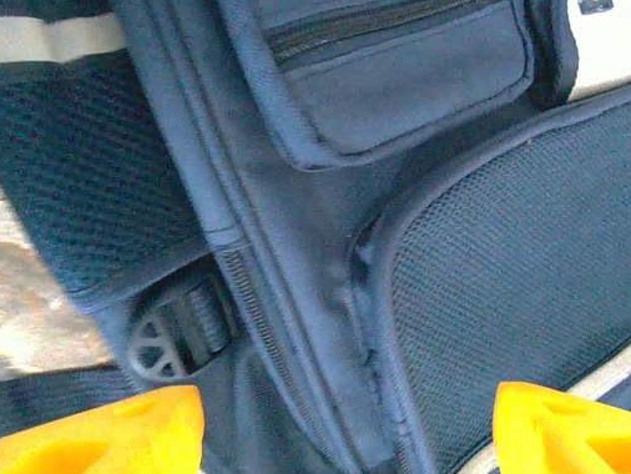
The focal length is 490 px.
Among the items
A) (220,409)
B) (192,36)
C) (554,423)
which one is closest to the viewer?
(554,423)

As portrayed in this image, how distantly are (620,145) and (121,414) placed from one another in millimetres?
207

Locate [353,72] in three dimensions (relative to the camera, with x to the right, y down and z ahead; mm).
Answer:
(12, -50, 146)

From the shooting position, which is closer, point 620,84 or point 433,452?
point 433,452

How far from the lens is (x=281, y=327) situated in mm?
161

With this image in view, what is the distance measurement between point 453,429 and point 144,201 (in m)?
0.125

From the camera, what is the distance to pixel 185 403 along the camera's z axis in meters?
0.087

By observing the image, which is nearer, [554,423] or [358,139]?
[554,423]

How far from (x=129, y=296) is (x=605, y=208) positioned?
0.601ft

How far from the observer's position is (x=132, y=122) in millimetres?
149

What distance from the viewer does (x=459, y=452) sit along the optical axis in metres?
0.165

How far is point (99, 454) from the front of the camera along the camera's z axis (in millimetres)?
71

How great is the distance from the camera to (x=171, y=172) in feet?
0.513

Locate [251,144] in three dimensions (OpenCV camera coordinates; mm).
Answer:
(-19, -27, 145)

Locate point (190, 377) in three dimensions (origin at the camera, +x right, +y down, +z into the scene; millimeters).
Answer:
(-42, 47, 166)

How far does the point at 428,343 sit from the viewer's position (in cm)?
15.6

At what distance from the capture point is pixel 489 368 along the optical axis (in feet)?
0.555

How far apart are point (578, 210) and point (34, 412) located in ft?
0.699

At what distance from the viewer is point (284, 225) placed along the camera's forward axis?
5.93 inches

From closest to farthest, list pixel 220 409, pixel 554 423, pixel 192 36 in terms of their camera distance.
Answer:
1. pixel 554 423
2. pixel 192 36
3. pixel 220 409

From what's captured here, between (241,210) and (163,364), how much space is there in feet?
0.191

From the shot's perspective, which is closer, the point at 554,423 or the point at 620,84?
the point at 554,423
